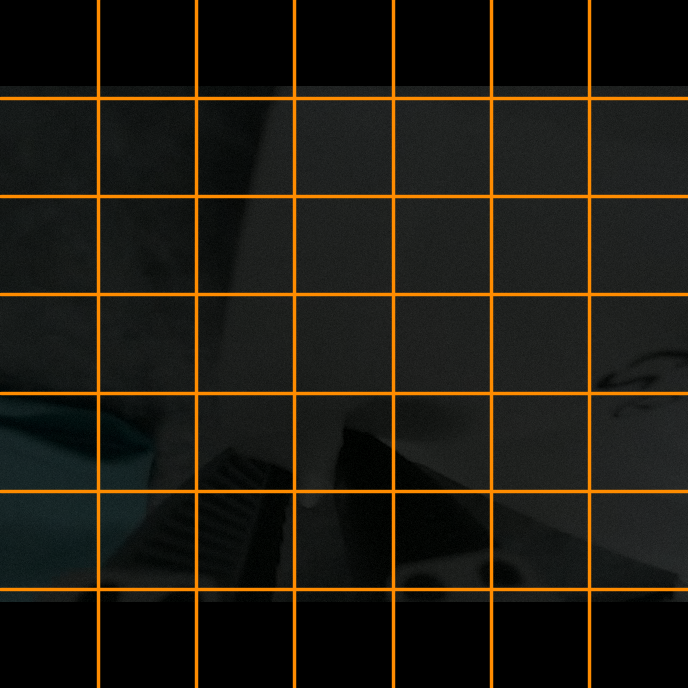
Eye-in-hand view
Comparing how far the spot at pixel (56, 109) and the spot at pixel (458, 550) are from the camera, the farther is the spot at pixel (458, 550).
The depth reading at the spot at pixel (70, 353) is 3.7 in.
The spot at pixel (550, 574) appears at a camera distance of 8.0 in.
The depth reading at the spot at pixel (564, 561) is 7.5 in.
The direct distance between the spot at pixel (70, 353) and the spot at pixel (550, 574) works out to 7.9 in.
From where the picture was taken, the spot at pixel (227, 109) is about 2.4 in away.
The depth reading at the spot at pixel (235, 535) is 3.4 in.
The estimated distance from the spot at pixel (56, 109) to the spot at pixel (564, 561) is 8.3 in.
